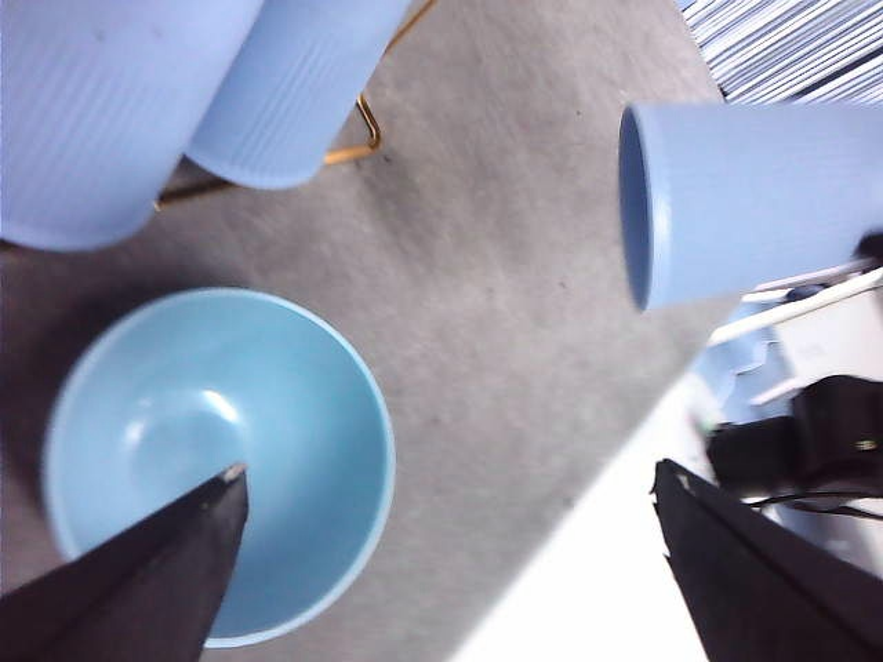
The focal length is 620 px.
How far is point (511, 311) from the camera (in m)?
0.423
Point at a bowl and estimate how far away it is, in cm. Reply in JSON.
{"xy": [207, 454], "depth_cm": 25.5}
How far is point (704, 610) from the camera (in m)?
0.102
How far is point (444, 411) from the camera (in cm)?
35.8
